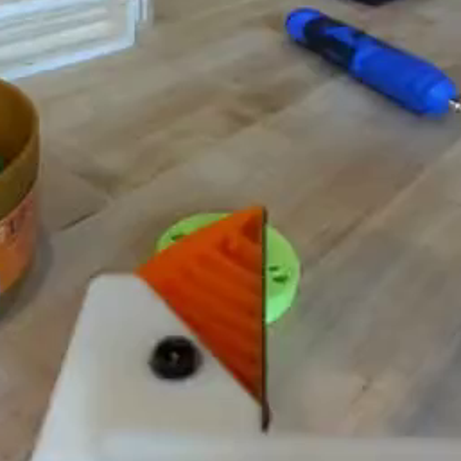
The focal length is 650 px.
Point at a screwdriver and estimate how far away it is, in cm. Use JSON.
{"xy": [391, 70], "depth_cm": 61.2}
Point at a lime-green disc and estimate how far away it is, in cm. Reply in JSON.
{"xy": [284, 268], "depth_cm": 39.0}
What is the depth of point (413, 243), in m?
0.462
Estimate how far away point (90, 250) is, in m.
0.411
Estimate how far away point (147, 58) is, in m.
0.639
